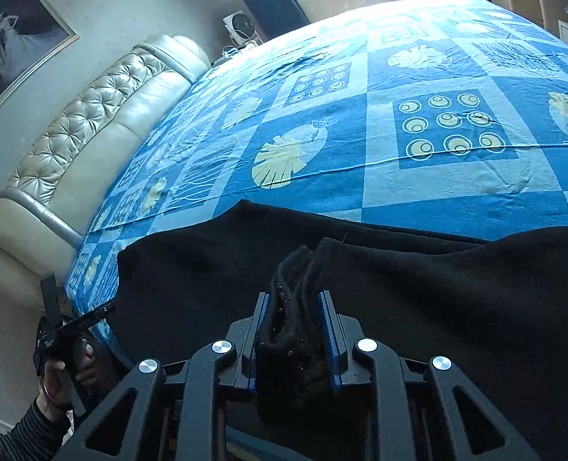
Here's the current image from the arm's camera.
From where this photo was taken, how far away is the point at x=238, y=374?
2.6 in.
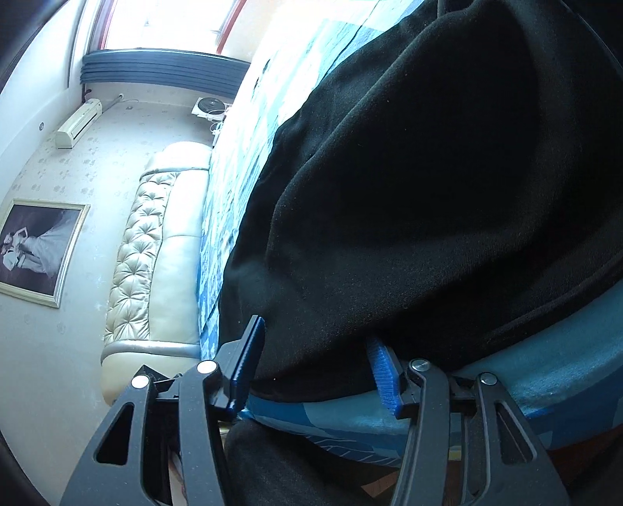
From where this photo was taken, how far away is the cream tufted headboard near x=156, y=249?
43.9 in.
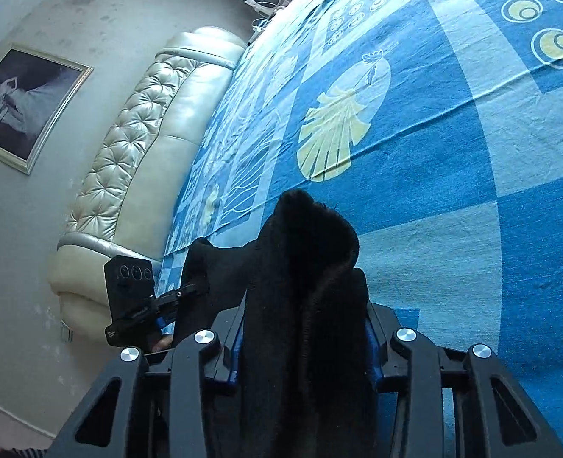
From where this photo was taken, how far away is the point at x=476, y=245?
3.5 in.
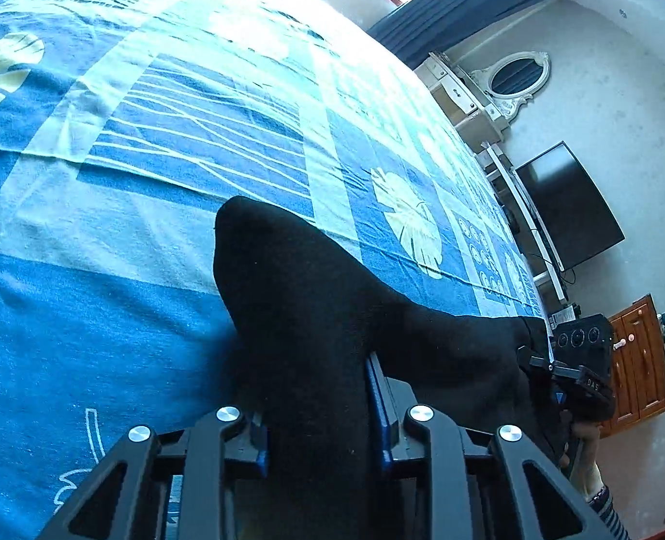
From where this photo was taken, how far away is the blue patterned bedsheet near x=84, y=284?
3.3 in.
